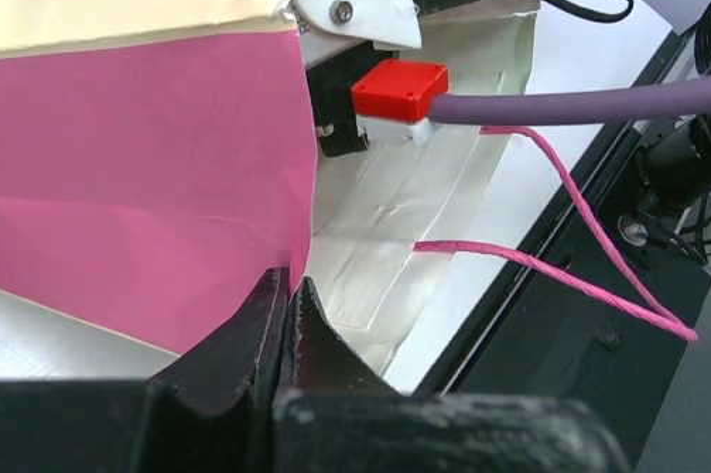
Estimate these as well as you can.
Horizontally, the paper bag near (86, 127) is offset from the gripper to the left.
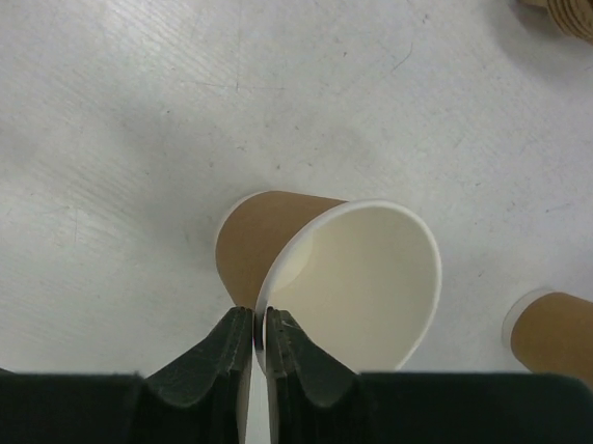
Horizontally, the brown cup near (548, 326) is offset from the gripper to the right.
